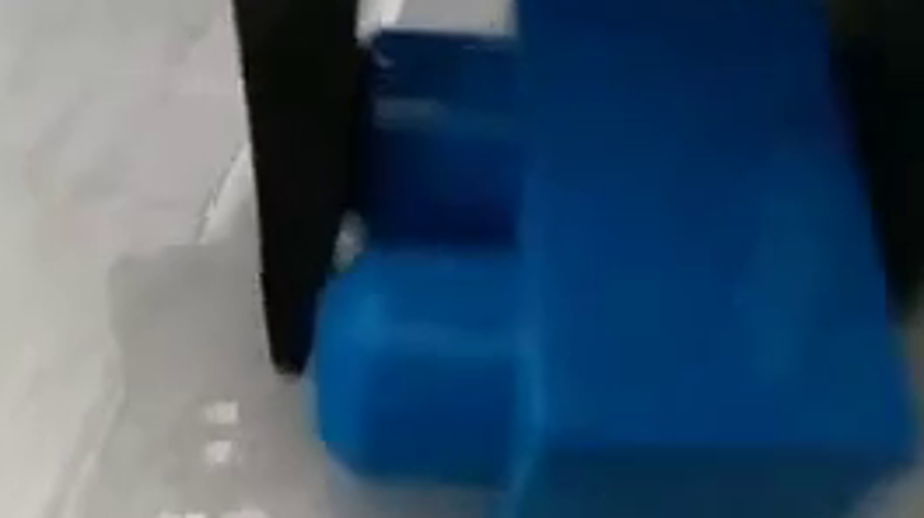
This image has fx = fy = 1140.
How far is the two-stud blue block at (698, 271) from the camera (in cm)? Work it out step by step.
Physical span ≈ 5.5 cm
Endpoints: (365, 246), (882, 285)
Apparent span = √((882 − 365)² + (285 − 246)²) = 518 px
Distance = focal length × physical span / apparent span = 1140 × 5.5 / 518 = 12.1 cm
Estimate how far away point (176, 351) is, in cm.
14.3
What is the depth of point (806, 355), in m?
0.112
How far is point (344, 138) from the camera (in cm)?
11.6
